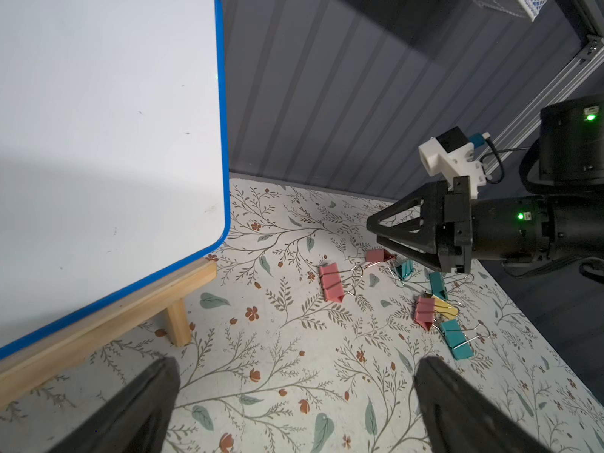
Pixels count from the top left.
Operator: In this picture, how far from the camera is the point at [589, 158]? Reply in plain English.
Robot: About 19.7 cm.
Operator: At what distance from the camera does the point at [79, 223] appear? Reply in plain English.
Robot: Estimated at 13.2 cm.
Operator: Between the point at [412, 168] and the point at [342, 282], which is further from where the shot was taken? Reply in plain English.
Robot: The point at [412, 168] is deeper.
